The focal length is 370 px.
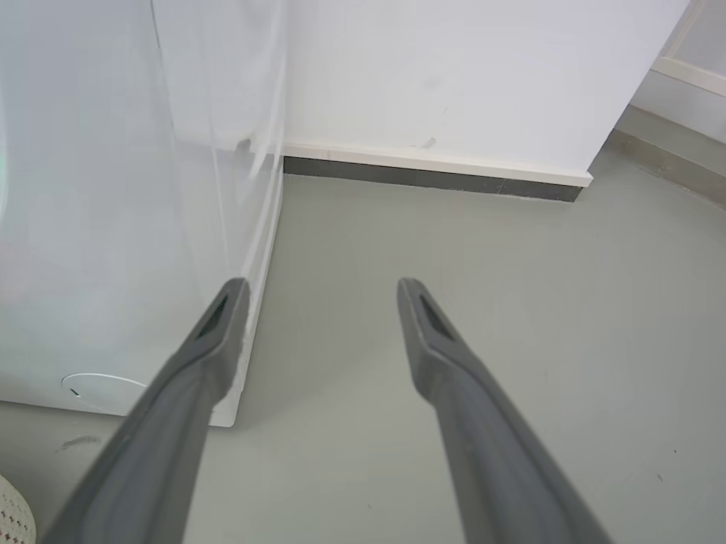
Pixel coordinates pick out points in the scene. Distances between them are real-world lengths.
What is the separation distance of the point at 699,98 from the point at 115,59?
1.606 metres

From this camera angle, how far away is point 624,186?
103.7 cm

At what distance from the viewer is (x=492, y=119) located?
790 mm

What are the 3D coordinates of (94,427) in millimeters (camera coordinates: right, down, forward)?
(-321, 187, 407)

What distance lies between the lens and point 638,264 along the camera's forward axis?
0.810 meters

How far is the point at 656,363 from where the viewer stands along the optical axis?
0.636m

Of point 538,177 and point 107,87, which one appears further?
point 538,177

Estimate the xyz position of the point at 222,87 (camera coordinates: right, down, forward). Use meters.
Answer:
(-0.093, -0.124, 0.238)

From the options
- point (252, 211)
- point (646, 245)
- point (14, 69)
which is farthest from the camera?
point (646, 245)

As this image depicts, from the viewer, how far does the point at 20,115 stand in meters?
0.145

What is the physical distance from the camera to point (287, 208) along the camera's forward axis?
76.9 cm

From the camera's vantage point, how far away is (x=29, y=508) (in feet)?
1.006

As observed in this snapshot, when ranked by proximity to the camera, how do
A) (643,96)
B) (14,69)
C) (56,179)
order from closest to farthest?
(14,69) → (56,179) → (643,96)

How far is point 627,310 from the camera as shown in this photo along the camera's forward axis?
709 millimetres

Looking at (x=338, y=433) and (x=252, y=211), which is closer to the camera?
(x=252, y=211)

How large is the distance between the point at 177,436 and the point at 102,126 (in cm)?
15.6

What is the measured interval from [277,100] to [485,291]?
1.550 feet

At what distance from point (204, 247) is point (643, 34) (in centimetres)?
85.3

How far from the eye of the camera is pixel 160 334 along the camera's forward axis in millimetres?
276

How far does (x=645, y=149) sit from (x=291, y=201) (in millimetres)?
1040

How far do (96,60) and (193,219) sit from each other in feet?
0.294

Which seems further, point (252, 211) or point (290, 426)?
point (290, 426)

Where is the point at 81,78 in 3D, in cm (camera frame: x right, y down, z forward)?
(-11.5, -8.0, 13.7)
